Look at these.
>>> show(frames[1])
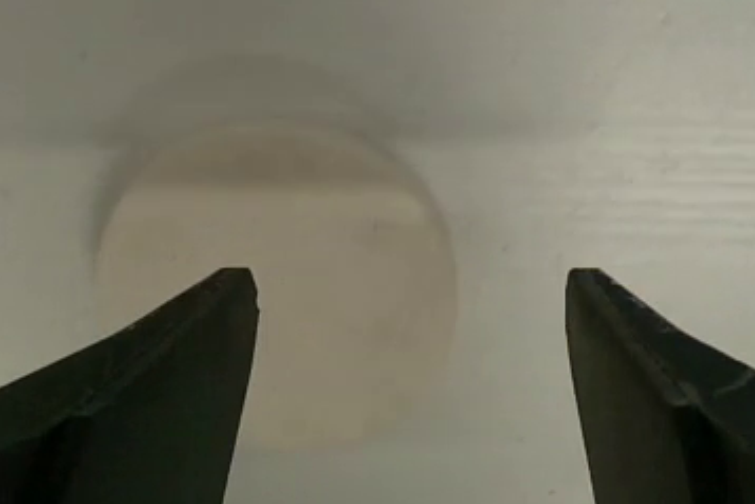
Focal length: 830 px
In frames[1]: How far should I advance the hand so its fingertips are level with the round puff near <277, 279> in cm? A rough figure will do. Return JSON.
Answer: {"value_cm": 3}
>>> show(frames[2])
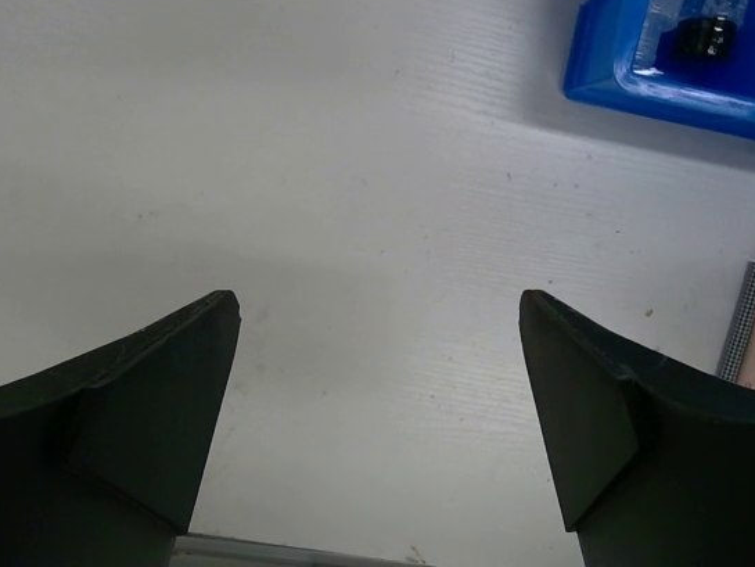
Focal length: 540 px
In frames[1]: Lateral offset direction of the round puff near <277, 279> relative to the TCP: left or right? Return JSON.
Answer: {"value": "left"}
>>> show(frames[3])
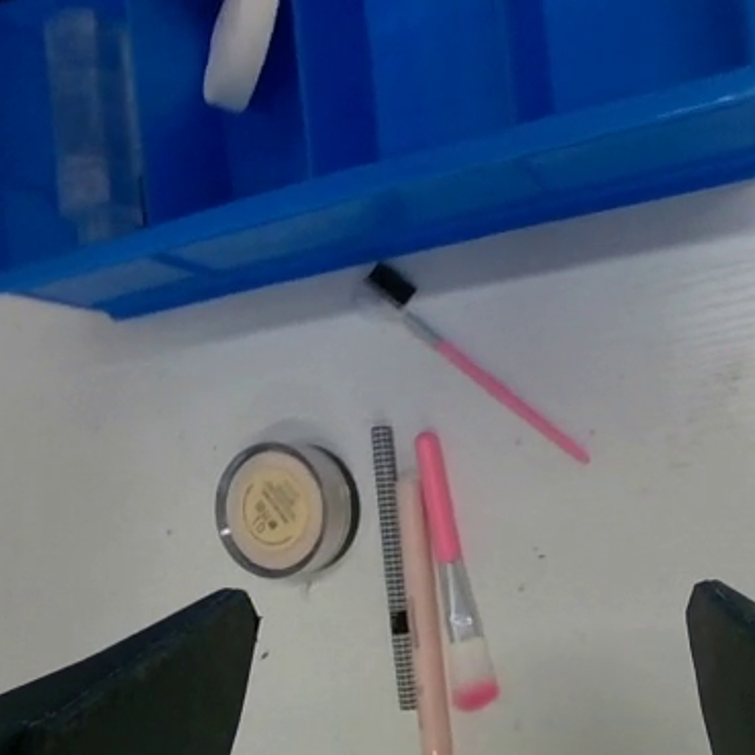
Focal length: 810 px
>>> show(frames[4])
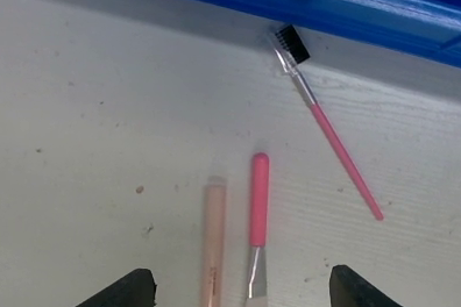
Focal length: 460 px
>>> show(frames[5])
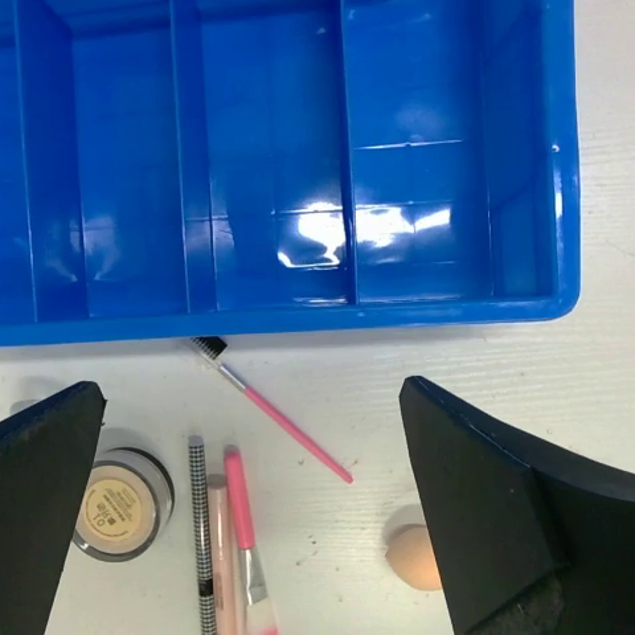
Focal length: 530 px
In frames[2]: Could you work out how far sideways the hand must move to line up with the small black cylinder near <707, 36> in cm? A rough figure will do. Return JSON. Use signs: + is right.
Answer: {"right_cm": 18}
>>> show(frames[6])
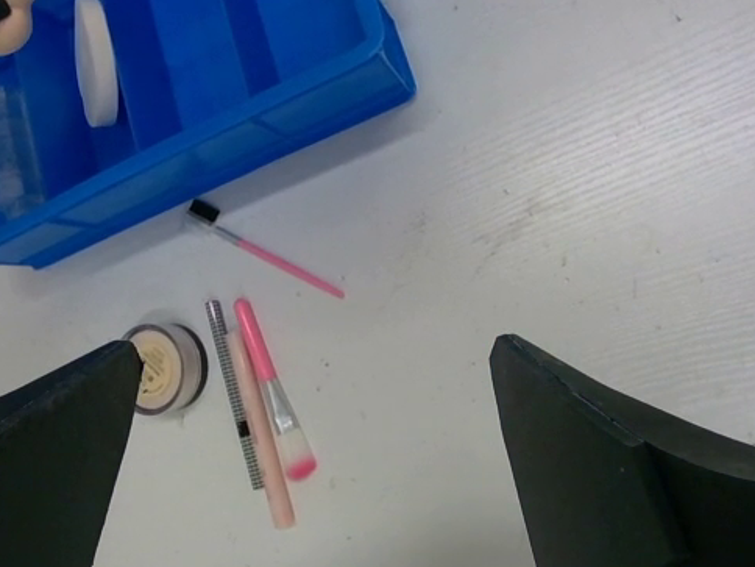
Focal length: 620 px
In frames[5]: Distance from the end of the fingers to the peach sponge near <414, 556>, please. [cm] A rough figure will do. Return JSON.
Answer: {"value_cm": 20}
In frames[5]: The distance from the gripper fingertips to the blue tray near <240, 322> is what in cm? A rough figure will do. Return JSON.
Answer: {"value_cm": 8}
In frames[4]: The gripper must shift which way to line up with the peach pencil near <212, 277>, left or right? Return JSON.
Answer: {"value": "left"}
